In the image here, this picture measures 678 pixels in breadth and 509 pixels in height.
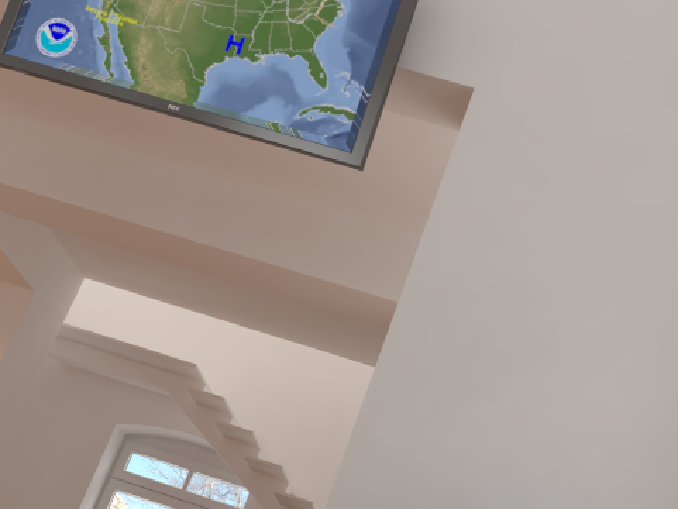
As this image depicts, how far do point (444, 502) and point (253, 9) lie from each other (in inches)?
70.9

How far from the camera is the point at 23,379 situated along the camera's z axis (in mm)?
9375

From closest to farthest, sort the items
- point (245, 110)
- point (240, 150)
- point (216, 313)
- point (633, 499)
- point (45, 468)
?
point (633, 499) < point (245, 110) < point (240, 150) < point (216, 313) < point (45, 468)

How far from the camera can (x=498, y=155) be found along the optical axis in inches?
168

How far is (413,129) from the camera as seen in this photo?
5703 millimetres

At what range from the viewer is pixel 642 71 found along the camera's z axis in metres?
4.34

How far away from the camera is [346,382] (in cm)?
1066

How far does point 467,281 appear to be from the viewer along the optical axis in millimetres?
4086

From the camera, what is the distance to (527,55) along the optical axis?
173 inches

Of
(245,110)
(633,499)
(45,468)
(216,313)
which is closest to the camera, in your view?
(633,499)

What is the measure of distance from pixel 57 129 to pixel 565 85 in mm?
3762

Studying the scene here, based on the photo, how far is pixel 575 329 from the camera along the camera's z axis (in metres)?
3.99

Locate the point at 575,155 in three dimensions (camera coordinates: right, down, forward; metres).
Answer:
(0.81, -0.34, 4.23)

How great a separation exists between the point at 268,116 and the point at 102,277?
5.66 meters

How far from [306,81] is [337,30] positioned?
208 mm

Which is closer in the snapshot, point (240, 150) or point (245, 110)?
point (245, 110)

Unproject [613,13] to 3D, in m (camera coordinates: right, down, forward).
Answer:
(1.00, -0.88, 4.44)

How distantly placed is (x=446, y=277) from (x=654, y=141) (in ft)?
2.89

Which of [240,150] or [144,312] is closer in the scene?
[240,150]

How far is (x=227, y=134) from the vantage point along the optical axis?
6.49m

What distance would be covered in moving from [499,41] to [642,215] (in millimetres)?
830

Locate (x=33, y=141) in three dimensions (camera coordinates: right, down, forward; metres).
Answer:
(-1.72, -0.64, 7.24)

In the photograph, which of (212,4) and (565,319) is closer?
(565,319)
